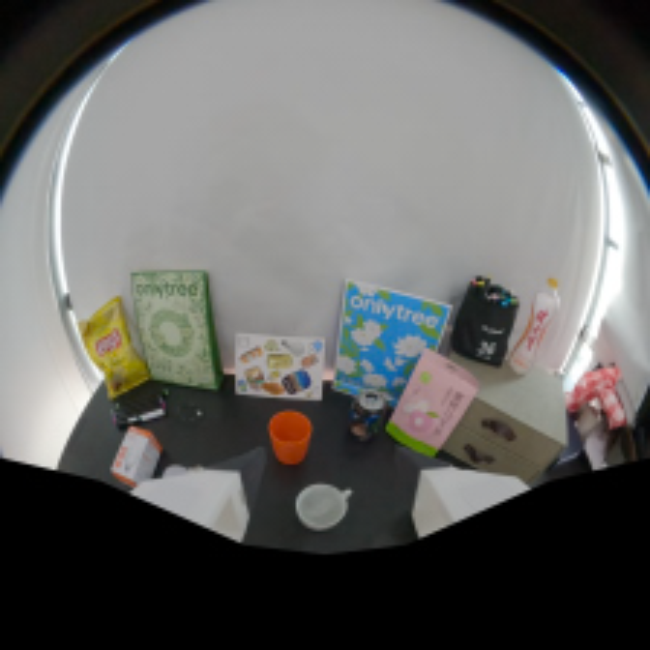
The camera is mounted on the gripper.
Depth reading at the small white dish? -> 34.5 cm.
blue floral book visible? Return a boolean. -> True
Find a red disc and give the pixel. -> Red disc not visible.
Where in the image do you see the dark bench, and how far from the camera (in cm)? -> <219, 422>, 49.7 cm
